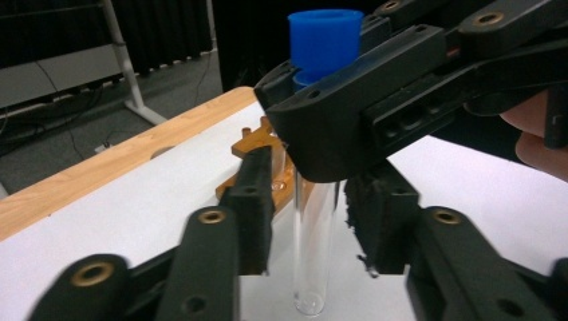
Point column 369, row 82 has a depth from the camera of 2.2 inches.
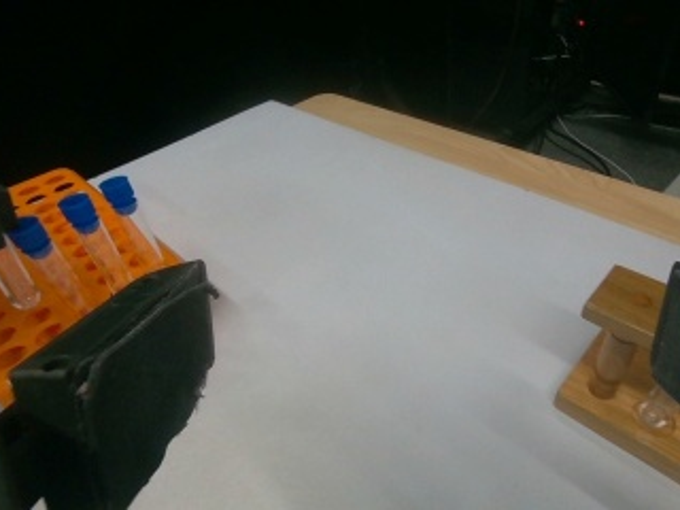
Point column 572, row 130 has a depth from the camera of 69.5 inches.
